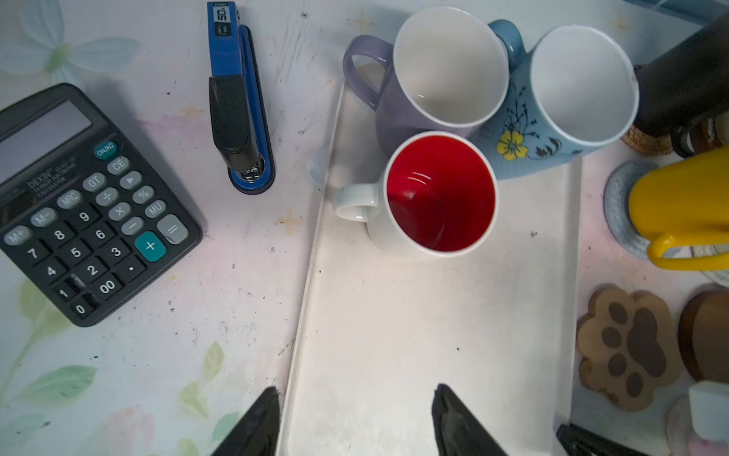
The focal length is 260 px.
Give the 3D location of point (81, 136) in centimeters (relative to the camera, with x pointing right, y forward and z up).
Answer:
(-21.8, 20.4, 8.5)

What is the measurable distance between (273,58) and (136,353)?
288 mm

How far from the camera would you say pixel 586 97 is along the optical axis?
0.647ft

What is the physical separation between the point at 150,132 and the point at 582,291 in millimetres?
465

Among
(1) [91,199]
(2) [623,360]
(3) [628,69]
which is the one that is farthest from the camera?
(2) [623,360]

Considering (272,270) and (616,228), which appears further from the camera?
(616,228)

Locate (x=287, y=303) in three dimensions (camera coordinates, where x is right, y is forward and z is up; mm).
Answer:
(-62, 239, -47)

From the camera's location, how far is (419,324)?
0.818 feet

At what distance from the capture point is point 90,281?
0.676 feet

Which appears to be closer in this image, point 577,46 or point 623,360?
point 577,46

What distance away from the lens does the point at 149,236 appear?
0.703ft

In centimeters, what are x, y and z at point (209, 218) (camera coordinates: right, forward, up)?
(-13.5, 23.8, 2.6)

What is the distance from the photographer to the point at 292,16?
0.879 ft

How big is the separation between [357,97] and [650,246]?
33.2 cm

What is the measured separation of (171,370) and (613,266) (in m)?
0.46

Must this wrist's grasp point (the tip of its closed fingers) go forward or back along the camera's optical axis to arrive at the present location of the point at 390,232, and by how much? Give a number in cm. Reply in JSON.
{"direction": "forward", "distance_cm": 8.6}

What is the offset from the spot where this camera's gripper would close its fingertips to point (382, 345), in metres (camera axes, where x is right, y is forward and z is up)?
(0.027, 0.149, -0.035)

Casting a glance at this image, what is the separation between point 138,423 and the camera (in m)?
0.22

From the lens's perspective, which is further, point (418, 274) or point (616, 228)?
point (616, 228)

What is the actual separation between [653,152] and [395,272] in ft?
1.12

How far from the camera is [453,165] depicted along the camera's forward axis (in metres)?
0.20

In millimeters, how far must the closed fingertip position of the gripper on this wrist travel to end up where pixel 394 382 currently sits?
167

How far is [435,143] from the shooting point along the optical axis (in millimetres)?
188

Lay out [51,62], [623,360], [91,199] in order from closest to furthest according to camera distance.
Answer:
[91,199]
[51,62]
[623,360]

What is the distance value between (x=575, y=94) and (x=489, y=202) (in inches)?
4.54

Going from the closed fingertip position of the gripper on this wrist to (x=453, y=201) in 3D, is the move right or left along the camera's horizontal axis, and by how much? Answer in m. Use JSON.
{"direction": "right", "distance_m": 0.085}

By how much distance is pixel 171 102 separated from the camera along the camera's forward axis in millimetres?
245
